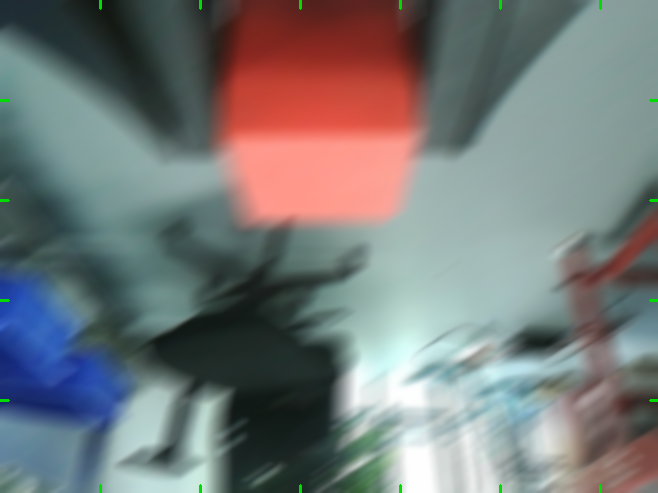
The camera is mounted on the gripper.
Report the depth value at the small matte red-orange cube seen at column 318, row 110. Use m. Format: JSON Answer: {"result_m": 0.10}
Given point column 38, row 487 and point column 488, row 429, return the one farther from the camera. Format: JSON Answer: {"result": "point column 488, row 429"}
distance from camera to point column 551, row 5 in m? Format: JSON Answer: {"result_m": 0.07}
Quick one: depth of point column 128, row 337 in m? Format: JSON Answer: {"result_m": 2.35}
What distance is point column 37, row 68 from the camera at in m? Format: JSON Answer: {"result_m": 1.28}
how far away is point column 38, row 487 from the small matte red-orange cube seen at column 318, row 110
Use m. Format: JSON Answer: {"result_m": 1.63}
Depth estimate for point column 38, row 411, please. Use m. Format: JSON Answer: {"result_m": 1.94}
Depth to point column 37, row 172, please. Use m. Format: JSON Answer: {"result_m": 1.58}
